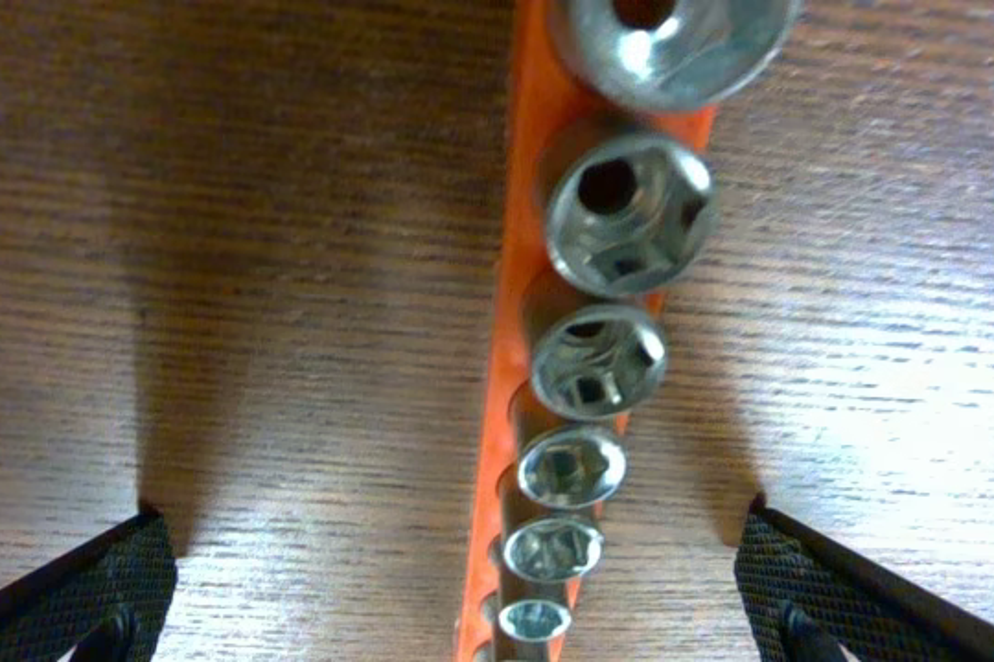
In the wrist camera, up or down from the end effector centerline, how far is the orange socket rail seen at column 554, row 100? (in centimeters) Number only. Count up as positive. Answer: +6.8
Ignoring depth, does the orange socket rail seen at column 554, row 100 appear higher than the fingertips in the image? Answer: yes
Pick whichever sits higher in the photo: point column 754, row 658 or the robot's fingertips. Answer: the robot's fingertips
